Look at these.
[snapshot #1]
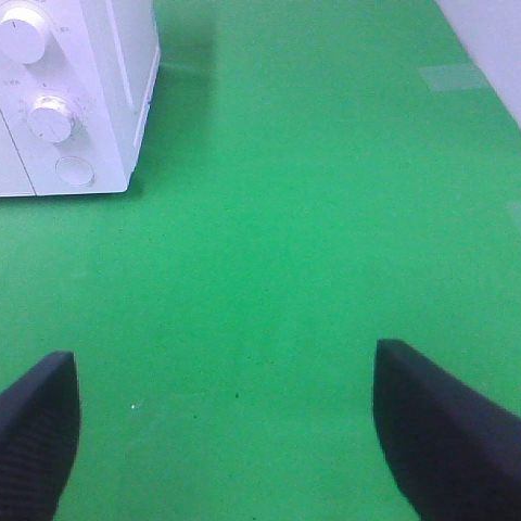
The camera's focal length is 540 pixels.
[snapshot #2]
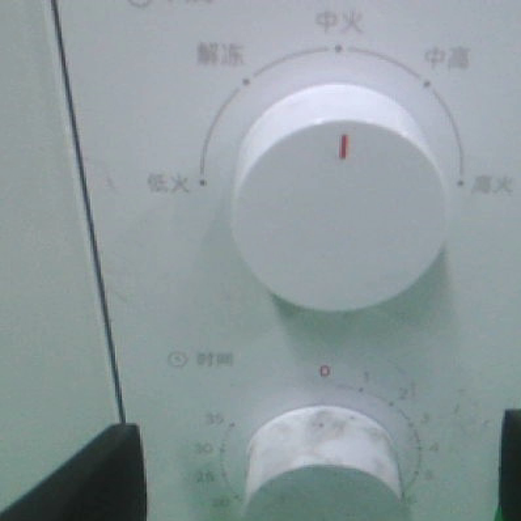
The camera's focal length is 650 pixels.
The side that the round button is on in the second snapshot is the right.
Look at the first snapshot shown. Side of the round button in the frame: left.
